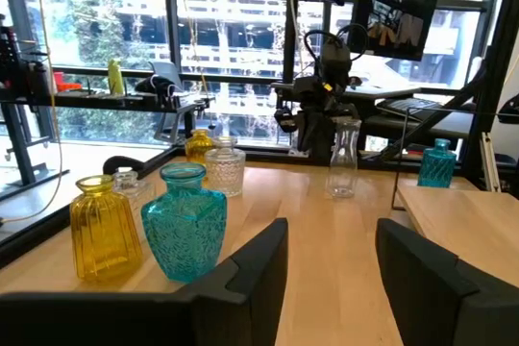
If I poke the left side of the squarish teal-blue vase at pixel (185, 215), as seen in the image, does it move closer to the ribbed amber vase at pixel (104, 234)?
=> no
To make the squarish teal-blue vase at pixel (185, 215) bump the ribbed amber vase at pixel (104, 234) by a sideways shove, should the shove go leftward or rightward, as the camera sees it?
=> leftward
